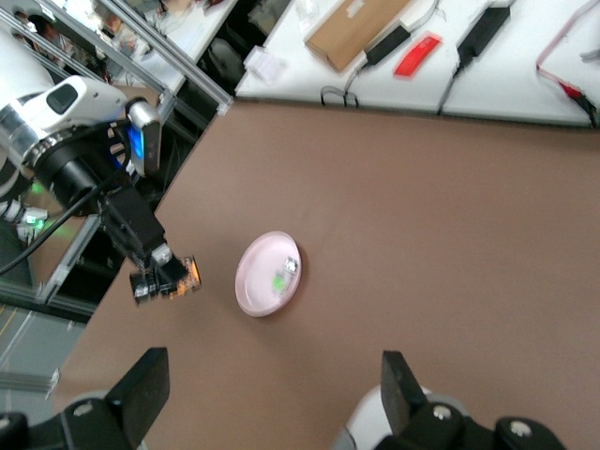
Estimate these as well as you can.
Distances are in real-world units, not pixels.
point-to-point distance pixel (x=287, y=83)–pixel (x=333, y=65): 19.4 cm
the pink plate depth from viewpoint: 78.1 cm
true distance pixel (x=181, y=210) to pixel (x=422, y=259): 80.5 cm
